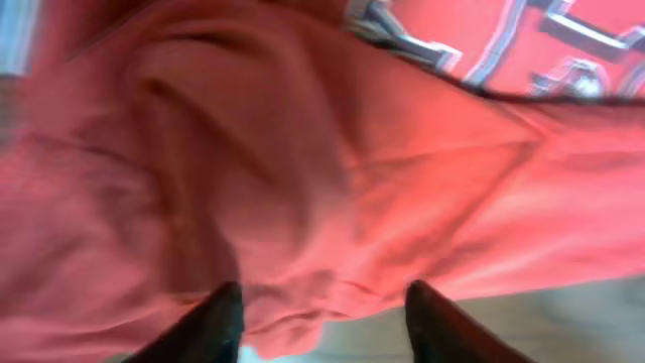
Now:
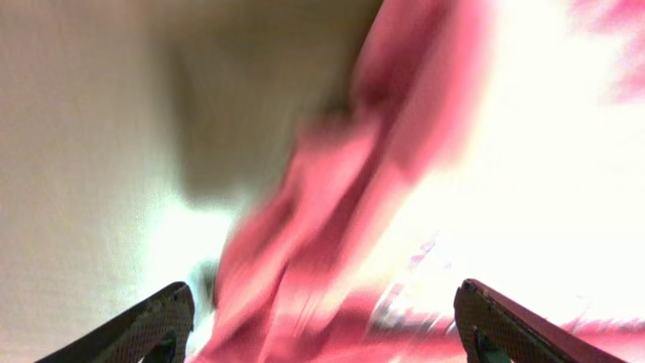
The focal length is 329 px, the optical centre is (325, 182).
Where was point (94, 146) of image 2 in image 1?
out of view
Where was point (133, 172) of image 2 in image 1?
out of view
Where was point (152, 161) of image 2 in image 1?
out of view
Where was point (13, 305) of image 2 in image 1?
out of view
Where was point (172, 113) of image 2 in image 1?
out of view
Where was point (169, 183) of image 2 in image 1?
out of view
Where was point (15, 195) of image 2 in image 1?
out of view
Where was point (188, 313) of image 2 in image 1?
on the gripper
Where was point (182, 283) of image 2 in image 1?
on the gripper
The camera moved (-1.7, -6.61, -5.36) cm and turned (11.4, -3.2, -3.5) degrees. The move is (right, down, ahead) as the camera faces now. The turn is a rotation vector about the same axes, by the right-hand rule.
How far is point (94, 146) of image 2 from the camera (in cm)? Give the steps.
Match in image 1: out of view, so can't triangulate
Depth ≈ 14.2 cm
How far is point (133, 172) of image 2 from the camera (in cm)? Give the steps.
Match in image 1: out of view, so can't triangulate
Depth ≈ 14.7 cm
